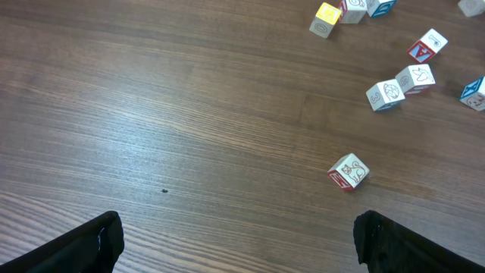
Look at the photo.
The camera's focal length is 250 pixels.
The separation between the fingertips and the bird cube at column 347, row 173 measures 23 centimetres.
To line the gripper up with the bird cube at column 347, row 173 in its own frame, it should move 12 centimetres right and 9 centimetres down.
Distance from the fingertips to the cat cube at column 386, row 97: 30 centimetres.
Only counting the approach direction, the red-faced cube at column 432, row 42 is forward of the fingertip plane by 30 centimetres.
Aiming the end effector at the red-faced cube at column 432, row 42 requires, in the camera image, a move up.
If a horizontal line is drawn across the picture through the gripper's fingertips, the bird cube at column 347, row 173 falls above it.
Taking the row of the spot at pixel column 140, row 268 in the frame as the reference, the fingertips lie above it.
